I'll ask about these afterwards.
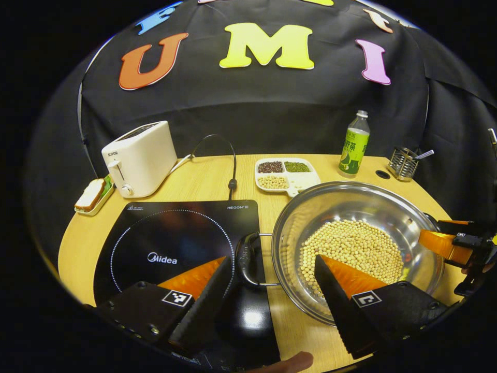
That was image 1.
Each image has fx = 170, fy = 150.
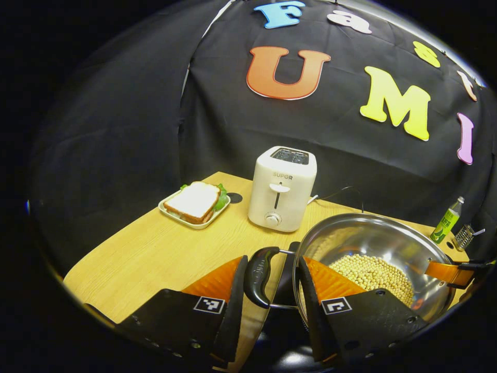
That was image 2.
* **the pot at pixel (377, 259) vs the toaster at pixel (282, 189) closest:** pot
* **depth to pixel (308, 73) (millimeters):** 438
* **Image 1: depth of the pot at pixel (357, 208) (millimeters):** 233
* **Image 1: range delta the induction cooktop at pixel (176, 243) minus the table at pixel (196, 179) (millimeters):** -213
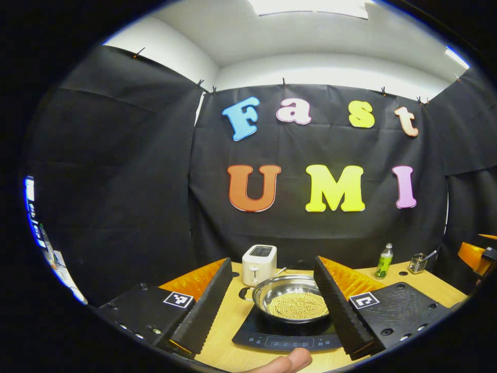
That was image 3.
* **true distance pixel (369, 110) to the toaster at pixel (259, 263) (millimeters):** 1198
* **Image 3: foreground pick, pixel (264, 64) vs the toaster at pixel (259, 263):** toaster at pixel (259, 263)
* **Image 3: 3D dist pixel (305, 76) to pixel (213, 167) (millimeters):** 1162
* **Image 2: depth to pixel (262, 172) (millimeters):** 303
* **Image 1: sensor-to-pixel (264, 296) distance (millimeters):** 142
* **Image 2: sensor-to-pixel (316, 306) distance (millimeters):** 59
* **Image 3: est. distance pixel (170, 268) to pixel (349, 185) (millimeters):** 1156
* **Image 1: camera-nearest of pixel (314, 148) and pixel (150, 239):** pixel (150, 239)
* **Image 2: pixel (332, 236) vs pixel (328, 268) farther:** pixel (332, 236)
